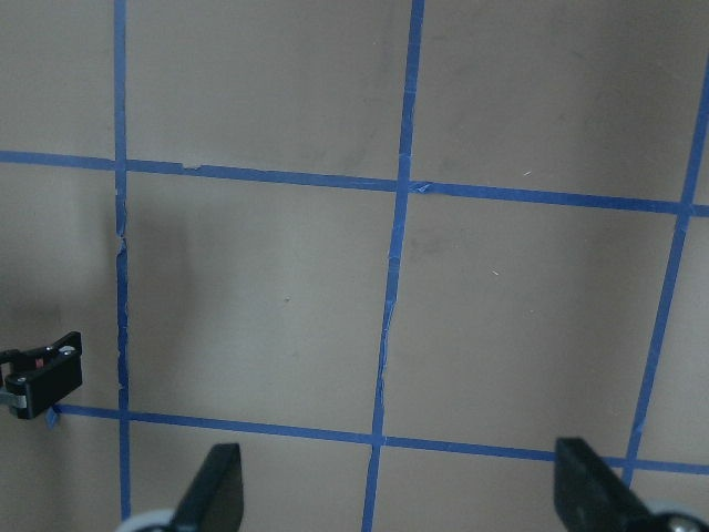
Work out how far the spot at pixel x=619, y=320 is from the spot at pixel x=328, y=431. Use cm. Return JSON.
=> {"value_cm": 28.2}
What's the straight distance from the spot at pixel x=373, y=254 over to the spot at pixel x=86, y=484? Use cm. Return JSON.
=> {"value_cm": 37.2}
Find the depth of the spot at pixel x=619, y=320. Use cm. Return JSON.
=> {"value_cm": 45.2}
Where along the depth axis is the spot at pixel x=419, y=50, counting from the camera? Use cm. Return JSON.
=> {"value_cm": 41.2}
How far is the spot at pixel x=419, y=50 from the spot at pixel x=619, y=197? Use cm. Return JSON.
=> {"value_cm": 20.6}
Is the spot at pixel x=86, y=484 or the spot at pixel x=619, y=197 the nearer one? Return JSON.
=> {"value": "spot at pixel x=619, y=197"}
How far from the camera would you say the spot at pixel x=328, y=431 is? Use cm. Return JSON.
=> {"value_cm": 48.8}
